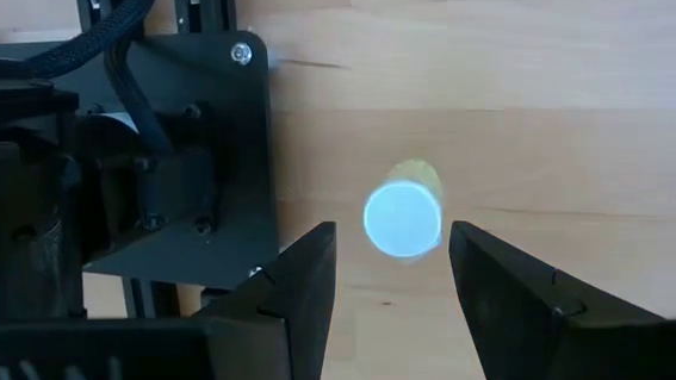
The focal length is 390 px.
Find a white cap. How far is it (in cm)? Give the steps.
Location: (404, 218)
Opposite edges: (402, 180), (402, 257)
Apparent size = 257 - 180 = 77 px
True size ≈ 2.7 cm
Depth = focal length * true size / apparent size = 390 * 2.7 / 77 = 13.7 cm
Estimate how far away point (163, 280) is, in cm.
20.7
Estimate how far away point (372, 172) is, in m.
0.20
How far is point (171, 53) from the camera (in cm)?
18.3
